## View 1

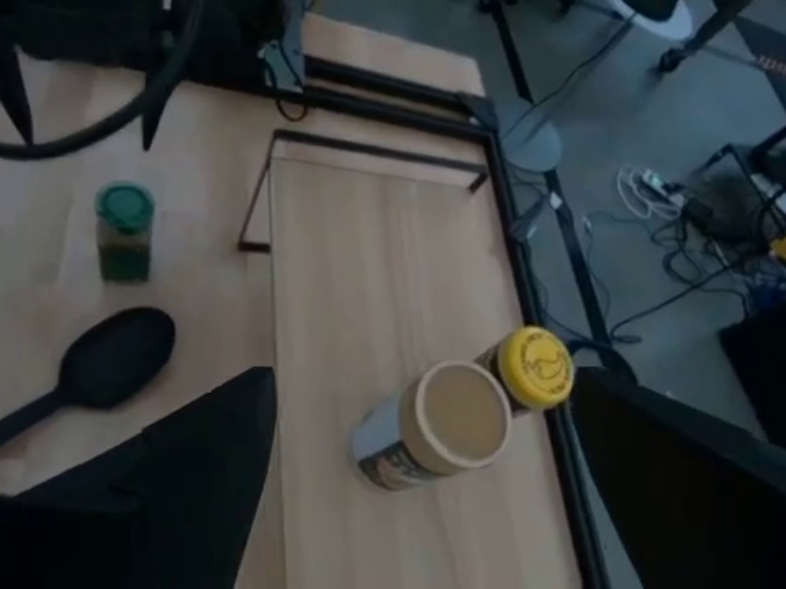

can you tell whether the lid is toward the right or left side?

right

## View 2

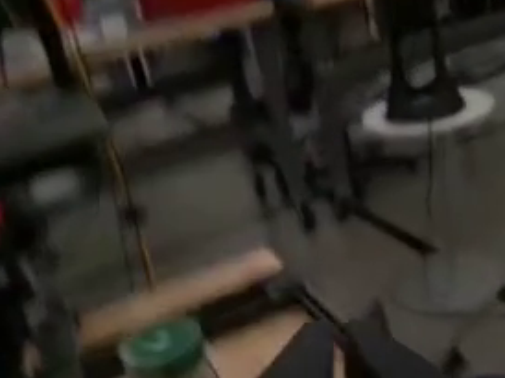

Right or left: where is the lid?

left

